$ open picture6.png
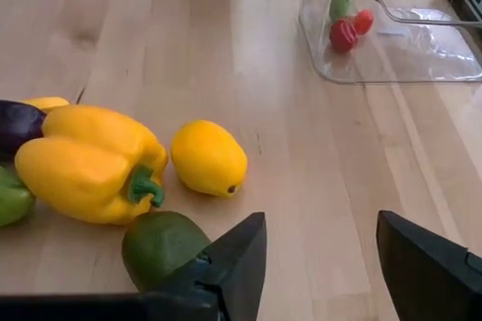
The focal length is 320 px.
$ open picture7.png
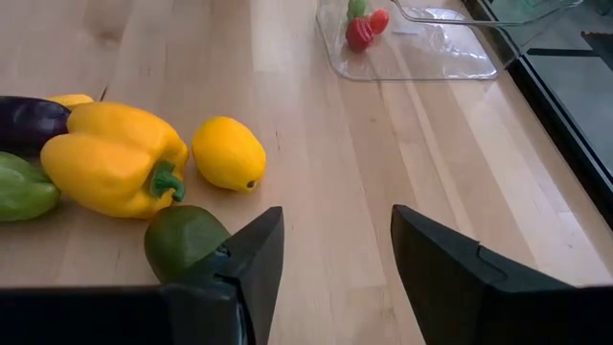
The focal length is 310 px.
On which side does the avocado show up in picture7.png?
left

